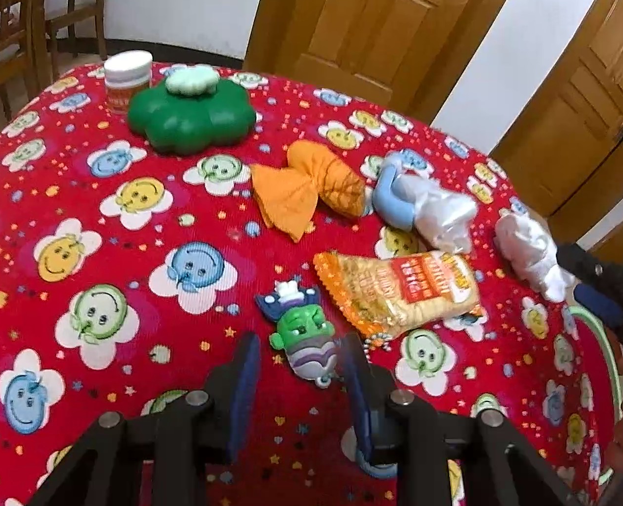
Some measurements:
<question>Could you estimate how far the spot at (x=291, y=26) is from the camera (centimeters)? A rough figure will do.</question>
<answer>127 cm</answer>
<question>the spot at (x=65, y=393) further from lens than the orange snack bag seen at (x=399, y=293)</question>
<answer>no</answer>
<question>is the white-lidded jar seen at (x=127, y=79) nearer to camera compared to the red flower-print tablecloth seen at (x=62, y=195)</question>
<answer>no</answer>
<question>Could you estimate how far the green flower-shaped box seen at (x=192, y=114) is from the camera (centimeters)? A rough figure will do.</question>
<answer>17 cm</answer>
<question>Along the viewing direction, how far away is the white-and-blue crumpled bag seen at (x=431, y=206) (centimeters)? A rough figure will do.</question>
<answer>16 cm</answer>
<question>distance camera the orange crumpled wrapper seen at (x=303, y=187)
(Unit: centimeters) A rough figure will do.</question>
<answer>17 cm</answer>
